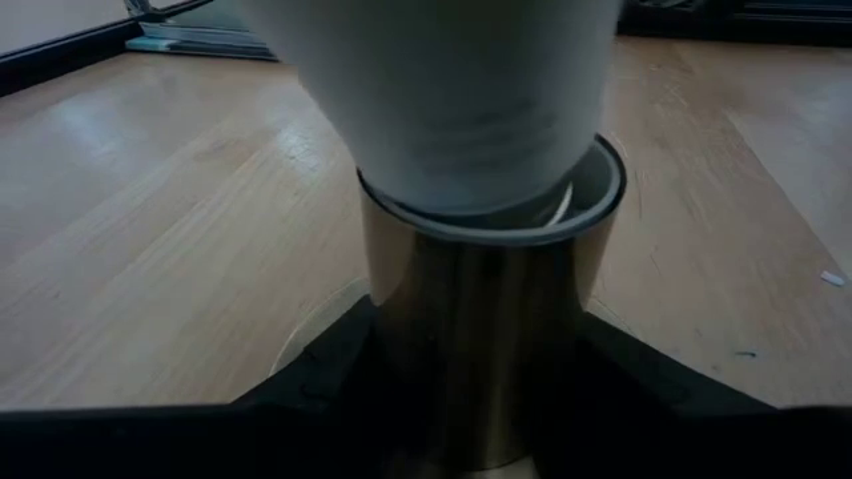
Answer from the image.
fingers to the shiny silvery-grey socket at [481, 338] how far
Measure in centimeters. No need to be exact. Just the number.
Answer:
4
